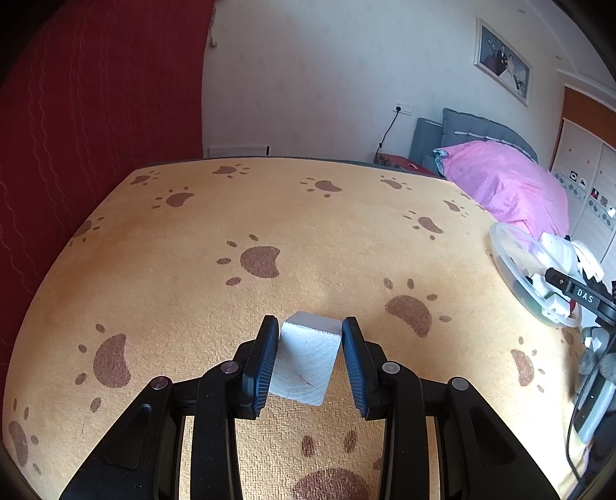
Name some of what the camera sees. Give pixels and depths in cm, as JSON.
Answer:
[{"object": "small white cube", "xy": [306, 363], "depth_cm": 10.8}]

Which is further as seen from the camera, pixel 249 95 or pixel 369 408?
pixel 249 95

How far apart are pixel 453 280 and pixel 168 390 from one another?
10.28 inches

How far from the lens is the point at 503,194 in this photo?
0.909 meters

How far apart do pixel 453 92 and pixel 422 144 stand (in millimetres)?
616

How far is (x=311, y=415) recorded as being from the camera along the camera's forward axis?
118mm

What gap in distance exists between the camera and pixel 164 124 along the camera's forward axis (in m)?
0.566

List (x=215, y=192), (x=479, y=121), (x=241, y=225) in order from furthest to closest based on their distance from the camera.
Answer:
(x=479, y=121)
(x=215, y=192)
(x=241, y=225)

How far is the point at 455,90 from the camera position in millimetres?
1276

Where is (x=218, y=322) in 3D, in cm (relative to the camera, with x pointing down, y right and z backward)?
(4.4, -6.4, -15.6)

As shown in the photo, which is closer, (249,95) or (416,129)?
(249,95)

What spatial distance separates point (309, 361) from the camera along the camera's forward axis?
107 millimetres

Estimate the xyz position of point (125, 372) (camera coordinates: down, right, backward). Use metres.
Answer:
(0.075, -0.123, -0.111)

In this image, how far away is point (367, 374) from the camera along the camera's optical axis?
0.074m

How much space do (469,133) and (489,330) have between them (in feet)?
6.119

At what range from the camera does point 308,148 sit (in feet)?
4.864

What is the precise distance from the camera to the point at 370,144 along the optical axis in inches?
60.08

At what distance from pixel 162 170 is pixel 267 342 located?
42.0cm
